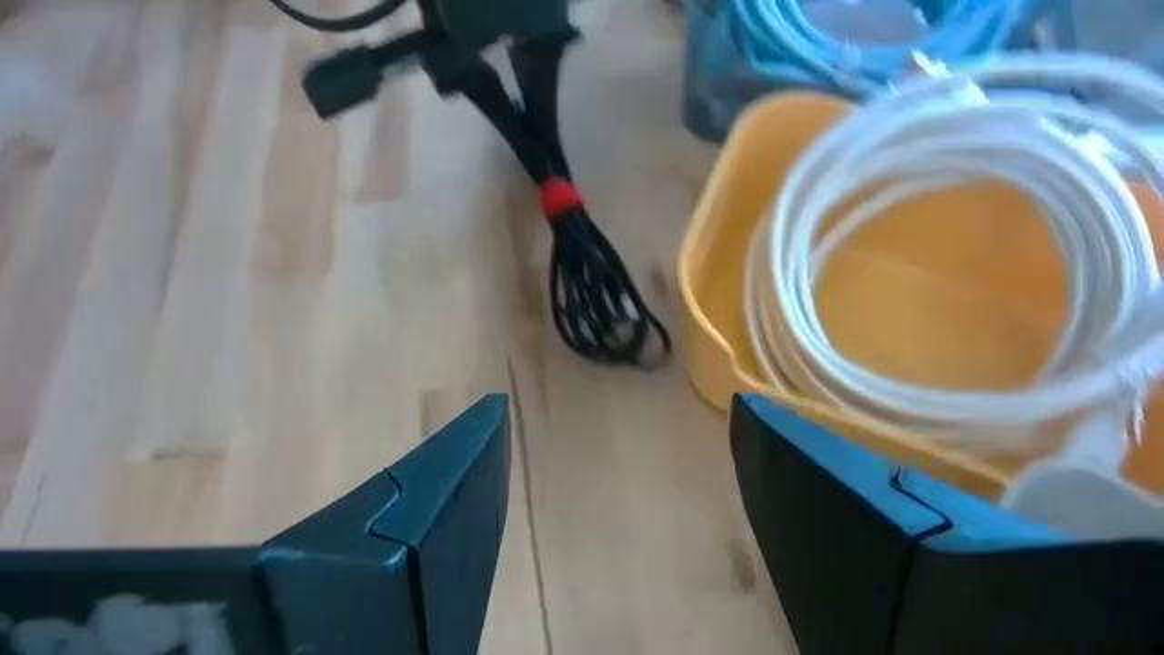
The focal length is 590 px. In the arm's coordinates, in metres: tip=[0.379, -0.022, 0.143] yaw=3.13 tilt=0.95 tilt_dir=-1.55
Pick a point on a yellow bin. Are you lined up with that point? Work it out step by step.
Yellow bin: pixel (939, 277)
Spot straight below the gripper: (625, 582)
Offset right in the image ≈ 0.166 m
Offset up in the image ≈ 0.141 m
Image right, in the arm's axes = (cos(yaw), sin(yaw)) = (cos(3.13), sin(3.13)) = (-1.000, 0.012)
Image up, in the arm's axes = (-sin(yaw), cos(yaw)) = (-0.012, -1.000)
Move = offset right × image right + offset up × image up = 0.166 × (-1.000, 0.012) + 0.141 × (-0.012, -1.000) = (-0.168, -0.139) m
Target = tip + move = (0.379, -0.022) + (-0.168, -0.139) = (0.211, -0.161) m
Length of the move = √((-0.168)² + (-0.139)²) = 0.218 m
Lined up (within 0.02 m)? 0.218 ≥ 0.02, so no
